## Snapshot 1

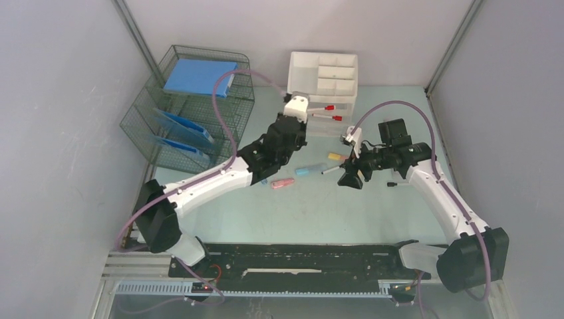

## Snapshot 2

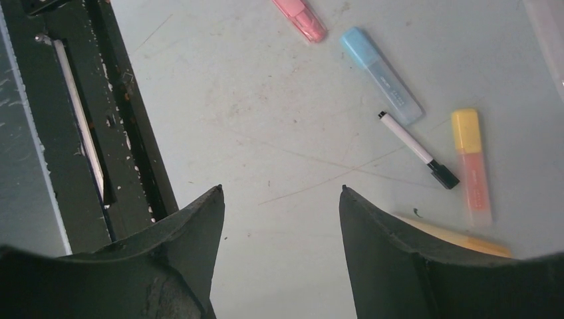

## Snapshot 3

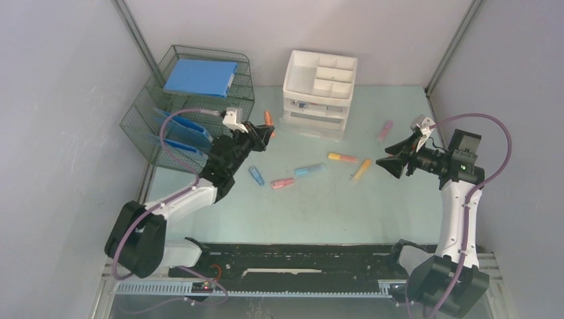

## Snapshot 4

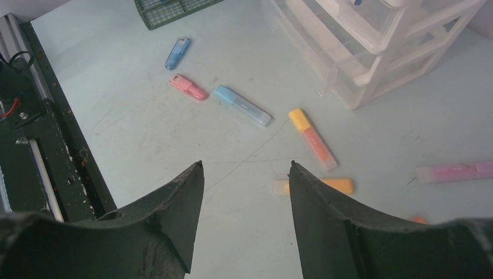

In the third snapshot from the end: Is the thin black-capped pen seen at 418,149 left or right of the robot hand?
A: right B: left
A
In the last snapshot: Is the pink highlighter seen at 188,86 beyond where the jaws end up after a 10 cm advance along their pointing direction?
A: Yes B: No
A
